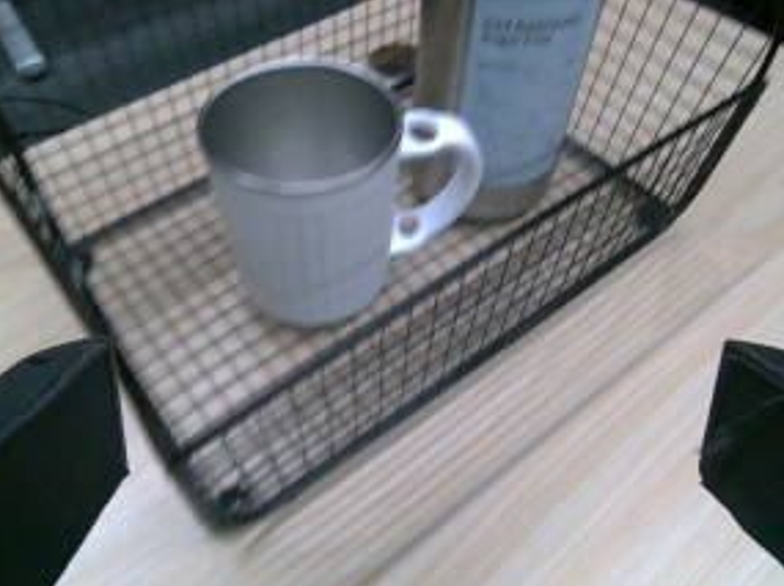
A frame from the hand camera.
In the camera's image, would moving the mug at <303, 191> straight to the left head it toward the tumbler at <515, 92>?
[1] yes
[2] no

2

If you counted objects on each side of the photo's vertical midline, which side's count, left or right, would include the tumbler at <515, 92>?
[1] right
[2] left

1

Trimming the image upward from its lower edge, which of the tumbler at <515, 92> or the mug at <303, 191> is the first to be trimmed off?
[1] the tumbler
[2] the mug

2

